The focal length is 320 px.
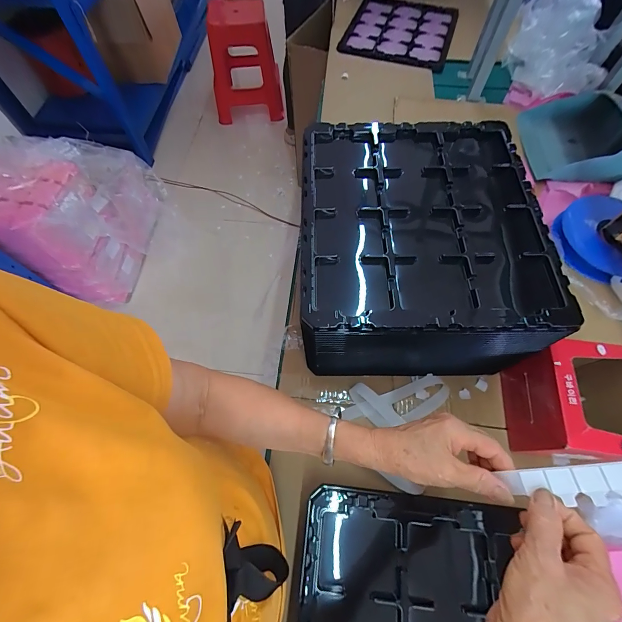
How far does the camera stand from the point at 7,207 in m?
1.044

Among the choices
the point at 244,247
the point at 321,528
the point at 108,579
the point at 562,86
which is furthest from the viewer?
the point at 244,247

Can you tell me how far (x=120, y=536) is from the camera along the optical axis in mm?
176

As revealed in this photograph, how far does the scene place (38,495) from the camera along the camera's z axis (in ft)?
0.500

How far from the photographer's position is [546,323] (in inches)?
15.20

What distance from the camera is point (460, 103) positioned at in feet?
3.069

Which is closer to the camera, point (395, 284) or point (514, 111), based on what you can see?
point (395, 284)

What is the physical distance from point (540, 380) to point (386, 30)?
1.265 meters

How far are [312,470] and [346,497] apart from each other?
111 millimetres

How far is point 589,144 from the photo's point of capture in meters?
0.814

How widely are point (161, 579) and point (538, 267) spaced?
623mm

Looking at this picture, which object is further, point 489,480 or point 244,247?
point 244,247

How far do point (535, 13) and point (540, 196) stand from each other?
22.72 inches

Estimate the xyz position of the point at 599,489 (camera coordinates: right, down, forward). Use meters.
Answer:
(0.235, 0.146, 0.264)

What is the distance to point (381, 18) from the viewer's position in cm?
117.9

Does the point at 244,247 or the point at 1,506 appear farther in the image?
the point at 244,247

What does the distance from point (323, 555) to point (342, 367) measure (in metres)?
0.265

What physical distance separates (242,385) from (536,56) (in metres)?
1.147

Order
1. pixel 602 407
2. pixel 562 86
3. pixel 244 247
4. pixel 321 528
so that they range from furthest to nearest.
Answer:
pixel 244 247, pixel 562 86, pixel 602 407, pixel 321 528

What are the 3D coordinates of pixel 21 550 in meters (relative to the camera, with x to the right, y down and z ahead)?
(-0.125, 0.103, 0.139)

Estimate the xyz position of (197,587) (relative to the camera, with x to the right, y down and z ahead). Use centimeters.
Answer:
(-7.0, 17.0, 19.9)

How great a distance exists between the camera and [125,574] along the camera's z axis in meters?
0.172

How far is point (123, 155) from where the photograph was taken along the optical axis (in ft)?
4.358
